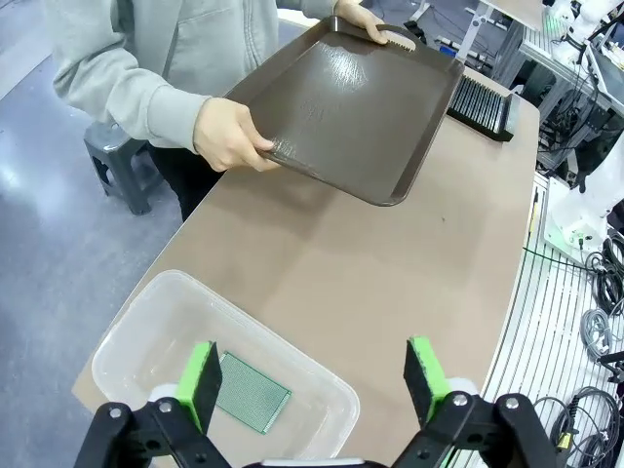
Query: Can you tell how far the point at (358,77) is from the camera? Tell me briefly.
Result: The depth is 538 mm.
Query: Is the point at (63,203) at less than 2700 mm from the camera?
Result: yes
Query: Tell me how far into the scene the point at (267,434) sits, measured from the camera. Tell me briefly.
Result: Depth: 460 mm.
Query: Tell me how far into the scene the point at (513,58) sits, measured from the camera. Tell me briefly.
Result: The camera is 1450 mm from the point at (513,58).
